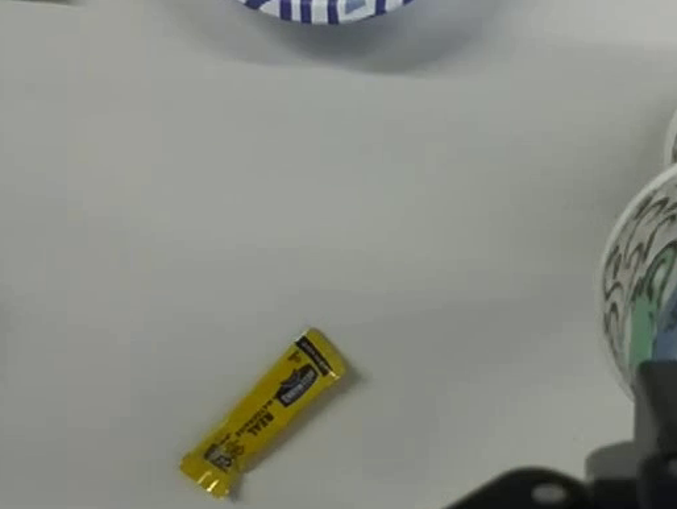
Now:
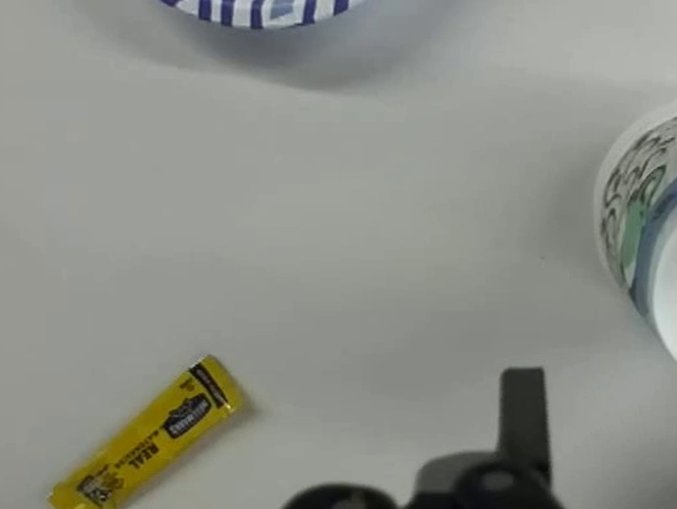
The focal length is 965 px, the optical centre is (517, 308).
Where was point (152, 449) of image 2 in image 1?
[267, 417]
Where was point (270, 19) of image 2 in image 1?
[345, 13]
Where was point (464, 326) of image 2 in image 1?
[544, 286]
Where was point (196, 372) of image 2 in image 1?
[302, 344]
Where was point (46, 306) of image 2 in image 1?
[164, 293]
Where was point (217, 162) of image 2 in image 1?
[306, 150]
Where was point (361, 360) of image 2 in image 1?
[451, 324]
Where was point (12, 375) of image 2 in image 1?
[139, 358]
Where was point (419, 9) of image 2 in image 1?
out of view
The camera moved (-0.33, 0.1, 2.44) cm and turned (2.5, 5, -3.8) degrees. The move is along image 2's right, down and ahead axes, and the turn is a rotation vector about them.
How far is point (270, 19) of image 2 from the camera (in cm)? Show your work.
Same point in image 1: (345, 13)
Lens distortion: small
Corrected for the turn = (345, 13) rotated by (-2.5, -5, 3.8) degrees = (278, 40)
Shift in y = 40 - 19 = 21 px
Pixels from centre = 40 - 308 = -268 px
Depth = (focal length × move down - pixels from centre × move ahead) / shift = (965 × 0.1 - (-268) × 2.44) / 21 = (96.5 - (-653.92)) / 21 = 750.42 / 21 = 35.7 cm
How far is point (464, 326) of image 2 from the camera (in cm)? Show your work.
Same point in image 1: (544, 286)
Lens distortion: small
Corrected for the turn = (544, 286) rotated by (-2.5, -5, 3.8) degrees = (460, 327)
Shift in x = 460 - 464 = -4 px, too small to triangulate
Estimated depth ≈ 42.5 cm
